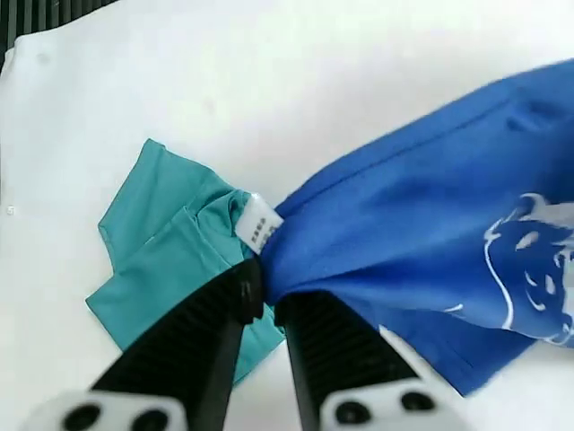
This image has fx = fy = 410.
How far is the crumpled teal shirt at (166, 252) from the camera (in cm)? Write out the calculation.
Real span ≈ 17.7 cm
Opposite edges: (116, 342), (212, 172)
Span in the image = sqrt((212 - 116)^2 + (342 - 172)^2) = 195 px
Depth = focal length * real span / span in the image = 410 * 17.7 / 195 = 37.2 cm
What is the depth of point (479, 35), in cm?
31.4
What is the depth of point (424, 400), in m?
0.076
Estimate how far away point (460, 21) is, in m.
0.320
